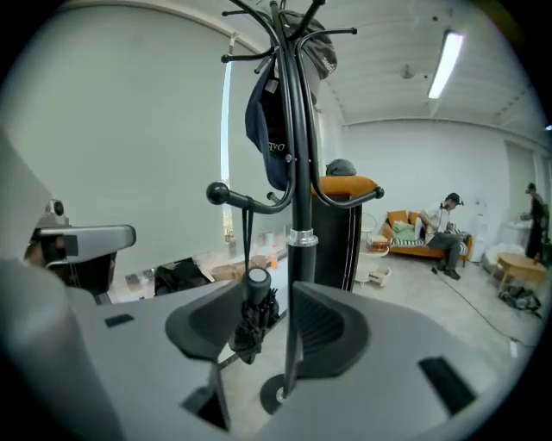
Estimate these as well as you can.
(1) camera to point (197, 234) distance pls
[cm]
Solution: 64.4
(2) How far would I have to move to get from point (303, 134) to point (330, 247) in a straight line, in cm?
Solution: 72.4
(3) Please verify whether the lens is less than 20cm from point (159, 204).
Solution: no
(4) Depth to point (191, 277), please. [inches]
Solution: 21.5
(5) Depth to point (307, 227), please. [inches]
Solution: 7.8
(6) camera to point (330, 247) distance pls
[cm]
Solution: 75.1
